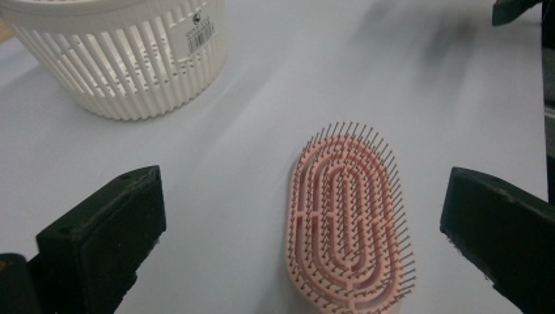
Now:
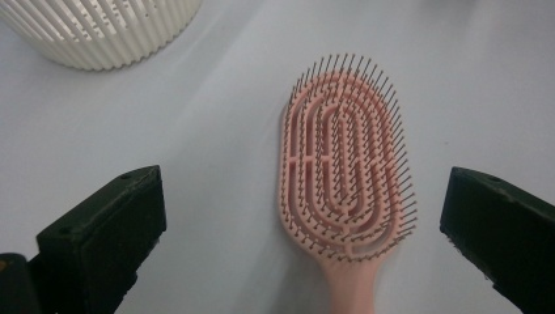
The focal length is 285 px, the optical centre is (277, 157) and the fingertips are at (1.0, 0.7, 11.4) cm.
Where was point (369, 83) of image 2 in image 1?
[371, 148]
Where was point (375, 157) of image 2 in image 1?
[376, 216]
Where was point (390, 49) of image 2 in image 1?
[390, 119]
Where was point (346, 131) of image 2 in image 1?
[349, 190]
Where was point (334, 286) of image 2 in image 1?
out of view
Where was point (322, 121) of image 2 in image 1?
[328, 179]
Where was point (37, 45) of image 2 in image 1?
[76, 95]
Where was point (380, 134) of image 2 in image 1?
[380, 194]
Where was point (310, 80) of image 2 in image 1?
[318, 142]
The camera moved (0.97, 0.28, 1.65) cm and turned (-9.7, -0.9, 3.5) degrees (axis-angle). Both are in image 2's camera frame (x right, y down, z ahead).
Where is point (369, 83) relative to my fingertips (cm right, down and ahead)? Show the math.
Match in image 1: (371, 148)
Lens distortion: small
Without the rotation = (371, 148) rotated by (9.7, 0.9, -3.5) degrees = (376, 93)
Disparity in y = 93 − 83 = 10 px
Pixels from centre = 93 − 157 = -64 px
Depth = (focal length × move down − pixels from centre × move ahead) / disparity = (285 × 0.28 − (-64) × 1.65) / 10 = (79.8 − (-105.6)) / 10 = 185.4 / 10 = 18.5 cm
Right of the camera = (x − centre x) × depth / focal length = (369 − 277) × 18.5 / 285 = 6.0 cm
Down from the camera = (y − centre y) × depth / focal length = (83 − 157) × 18.5 / 285 = -4.8 cm
From the fingertips = (right, down, depth) − fingertips = (6.0, -4.8, 18.5) − (1.0, 0.7, 11.4) = (5.0, -5.5, 7.1) cm
Between the fingers? no
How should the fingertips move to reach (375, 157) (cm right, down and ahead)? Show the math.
Match in image 1: (376, 216)
Lens distortion: small
Without the rotation = (376, 216) rotated by (9.7, 0.9, -3.5) degrees = (381, 161)
Disparity in x = 381 − 375 = 6 px, too small to triangulate
Estimated depth ≈ 17.3 cm
Right of the camera = (x − centre x) × depth / focal length = (375 − 277) × 17.3 / 285 = 5.9 cm
Down from the camera = (y − centre y) × depth / focal length = (157 − 157) × 17.3 / 285 = 0.0 cm
From the fingertips = (right, down, depth) − fingertips = (5.9, 0.0, 17.3) − (1.0, 0.7, 11.4) = (4.9, -0.7, 5.9) cm
Between the fingers? no
